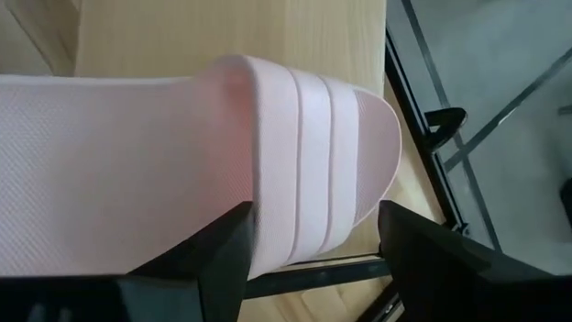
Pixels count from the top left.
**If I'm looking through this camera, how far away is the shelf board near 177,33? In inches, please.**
6 inches

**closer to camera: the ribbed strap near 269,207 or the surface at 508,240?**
the ribbed strap near 269,207

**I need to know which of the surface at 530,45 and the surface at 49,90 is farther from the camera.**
the surface at 530,45

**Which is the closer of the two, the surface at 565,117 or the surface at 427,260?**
the surface at 427,260

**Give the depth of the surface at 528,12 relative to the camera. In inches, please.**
95 inches

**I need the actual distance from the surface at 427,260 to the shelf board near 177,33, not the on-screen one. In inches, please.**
6 inches

